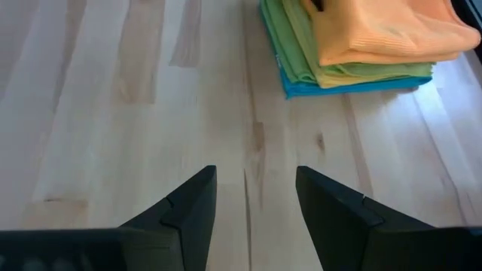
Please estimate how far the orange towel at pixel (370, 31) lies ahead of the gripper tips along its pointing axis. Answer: Something like 0.144 m.
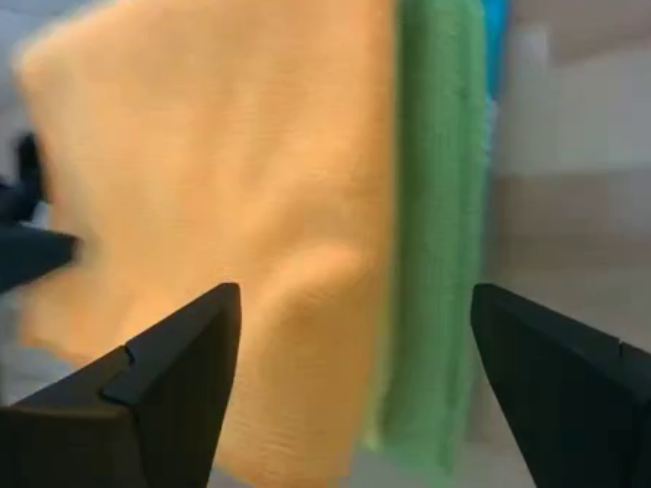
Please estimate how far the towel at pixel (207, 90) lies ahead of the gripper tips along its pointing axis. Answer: Something like 0.085 m.
